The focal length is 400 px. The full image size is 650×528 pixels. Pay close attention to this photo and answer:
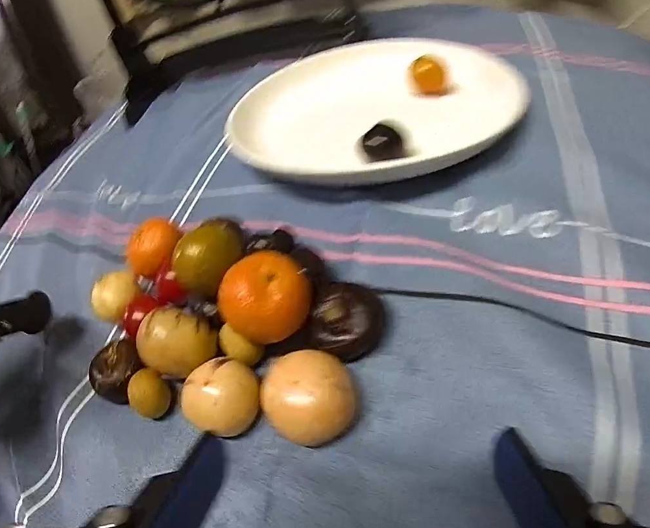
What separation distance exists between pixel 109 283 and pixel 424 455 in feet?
0.734

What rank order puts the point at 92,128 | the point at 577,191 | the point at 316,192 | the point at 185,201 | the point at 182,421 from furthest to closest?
the point at 92,128
the point at 185,201
the point at 316,192
the point at 577,191
the point at 182,421

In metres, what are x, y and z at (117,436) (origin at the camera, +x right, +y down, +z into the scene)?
(-0.128, 0.097, 0.199)

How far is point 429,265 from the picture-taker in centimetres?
21.7

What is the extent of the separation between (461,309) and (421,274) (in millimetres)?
32

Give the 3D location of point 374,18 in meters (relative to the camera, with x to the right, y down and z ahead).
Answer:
(0.067, -0.396, 0.546)

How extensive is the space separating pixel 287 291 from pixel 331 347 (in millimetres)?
35

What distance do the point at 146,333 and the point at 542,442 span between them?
0.202 m

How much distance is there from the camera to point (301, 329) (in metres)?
0.205

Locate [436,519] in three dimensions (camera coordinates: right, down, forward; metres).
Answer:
(0.045, 0.103, 0.133)

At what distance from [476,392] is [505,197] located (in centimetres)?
13.6

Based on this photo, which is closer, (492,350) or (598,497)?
(598,497)

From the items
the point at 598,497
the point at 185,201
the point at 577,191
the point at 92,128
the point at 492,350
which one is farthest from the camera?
the point at 92,128

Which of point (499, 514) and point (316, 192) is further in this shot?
point (316, 192)

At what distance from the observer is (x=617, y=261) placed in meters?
0.184

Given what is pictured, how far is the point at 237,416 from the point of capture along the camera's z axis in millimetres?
176

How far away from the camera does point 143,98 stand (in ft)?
1.774

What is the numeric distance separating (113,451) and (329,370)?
0.144m

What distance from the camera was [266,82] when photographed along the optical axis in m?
0.387

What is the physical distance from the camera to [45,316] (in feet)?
0.764

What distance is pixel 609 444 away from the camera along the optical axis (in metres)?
0.127

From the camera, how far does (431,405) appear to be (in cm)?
16.9

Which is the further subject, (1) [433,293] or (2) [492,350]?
(1) [433,293]
